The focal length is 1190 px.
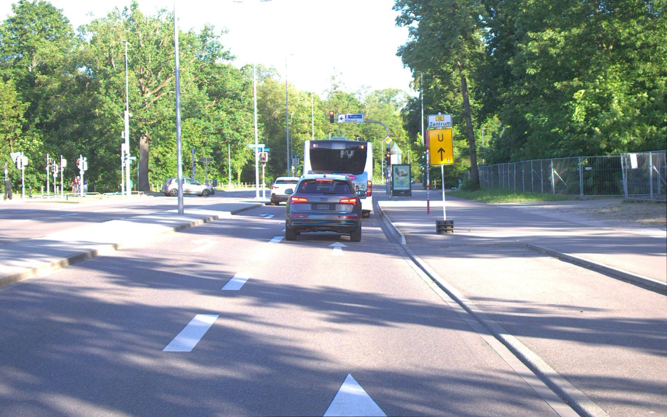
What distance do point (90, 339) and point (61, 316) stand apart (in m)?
2.04

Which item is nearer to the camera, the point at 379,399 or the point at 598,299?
the point at 379,399

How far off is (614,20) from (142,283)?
47.1 meters

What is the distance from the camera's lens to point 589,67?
6212 cm

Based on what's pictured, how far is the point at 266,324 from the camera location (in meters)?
12.8

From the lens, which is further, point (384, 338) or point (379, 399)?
point (384, 338)

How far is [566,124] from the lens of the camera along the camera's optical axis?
2343 inches

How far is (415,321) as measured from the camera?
1337 centimetres

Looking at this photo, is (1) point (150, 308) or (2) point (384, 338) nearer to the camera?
(2) point (384, 338)

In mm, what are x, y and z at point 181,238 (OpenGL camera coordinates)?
(-3712, -842, -29494)

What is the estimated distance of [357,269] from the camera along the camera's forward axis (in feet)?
69.2

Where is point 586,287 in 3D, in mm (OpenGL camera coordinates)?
(3501, -1135, -16308)

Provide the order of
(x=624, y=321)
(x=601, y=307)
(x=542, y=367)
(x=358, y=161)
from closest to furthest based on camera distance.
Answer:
(x=542, y=367), (x=624, y=321), (x=601, y=307), (x=358, y=161)

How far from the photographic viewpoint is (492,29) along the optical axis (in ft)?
260

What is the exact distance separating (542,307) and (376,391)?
5.94m

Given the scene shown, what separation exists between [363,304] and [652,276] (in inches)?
168

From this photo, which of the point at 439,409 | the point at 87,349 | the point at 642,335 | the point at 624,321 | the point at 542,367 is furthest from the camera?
the point at 624,321

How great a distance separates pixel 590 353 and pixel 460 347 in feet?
4.25

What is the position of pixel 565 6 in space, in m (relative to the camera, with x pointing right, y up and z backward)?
(12.37, 10.38, -62.96)

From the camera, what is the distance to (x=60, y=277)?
18.1m

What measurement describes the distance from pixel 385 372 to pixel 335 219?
1864 centimetres

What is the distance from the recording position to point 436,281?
18728 mm

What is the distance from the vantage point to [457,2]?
79.7 metres
